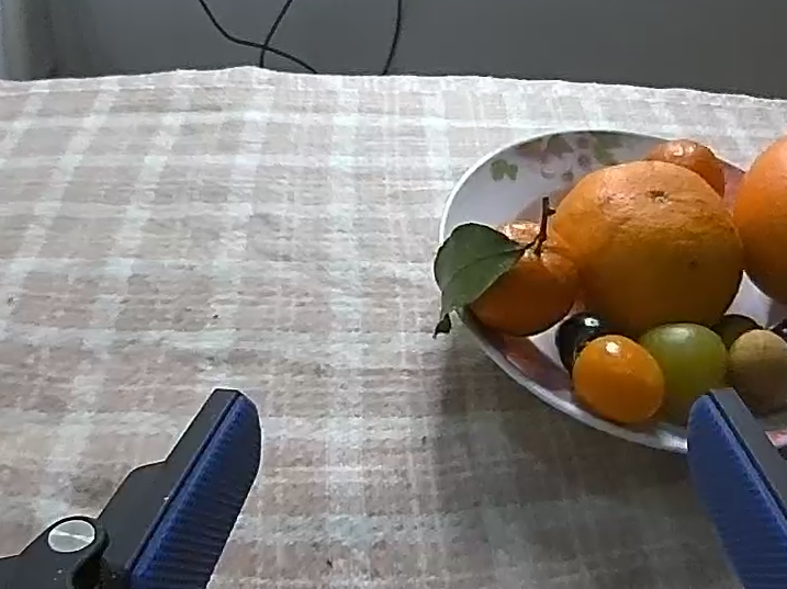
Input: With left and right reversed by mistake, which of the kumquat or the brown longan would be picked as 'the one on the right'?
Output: the kumquat
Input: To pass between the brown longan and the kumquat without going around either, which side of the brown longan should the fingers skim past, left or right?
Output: left
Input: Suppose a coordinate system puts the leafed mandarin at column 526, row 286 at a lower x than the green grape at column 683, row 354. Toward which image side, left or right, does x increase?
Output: right
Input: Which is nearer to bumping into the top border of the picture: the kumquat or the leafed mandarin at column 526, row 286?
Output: the leafed mandarin
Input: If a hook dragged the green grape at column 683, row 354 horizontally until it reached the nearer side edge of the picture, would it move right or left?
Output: right
